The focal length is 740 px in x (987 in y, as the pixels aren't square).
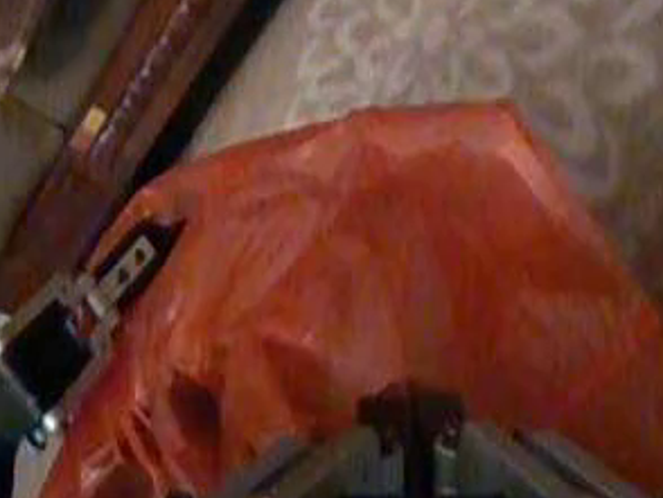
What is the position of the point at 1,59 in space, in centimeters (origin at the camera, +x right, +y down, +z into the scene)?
(-30.9, -13.4, 68.9)

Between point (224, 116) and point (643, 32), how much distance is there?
57.4 cm

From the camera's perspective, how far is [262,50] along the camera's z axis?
89.3cm

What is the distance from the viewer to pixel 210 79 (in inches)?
38.67

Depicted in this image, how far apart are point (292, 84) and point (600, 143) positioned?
1.361 ft

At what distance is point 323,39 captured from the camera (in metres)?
0.79

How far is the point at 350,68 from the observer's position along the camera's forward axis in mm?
736

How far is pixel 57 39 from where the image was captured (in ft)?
2.57

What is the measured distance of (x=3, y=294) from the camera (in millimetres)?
997

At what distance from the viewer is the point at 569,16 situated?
0.53 metres

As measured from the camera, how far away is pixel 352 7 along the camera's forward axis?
2.498 feet

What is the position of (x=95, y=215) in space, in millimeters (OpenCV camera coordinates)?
(-294, -33, 929)

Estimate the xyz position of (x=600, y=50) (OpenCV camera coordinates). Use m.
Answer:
(0.188, -0.104, 0.498)

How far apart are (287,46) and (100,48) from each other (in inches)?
8.19

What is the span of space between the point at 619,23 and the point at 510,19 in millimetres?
101

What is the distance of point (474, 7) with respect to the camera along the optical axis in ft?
2.01
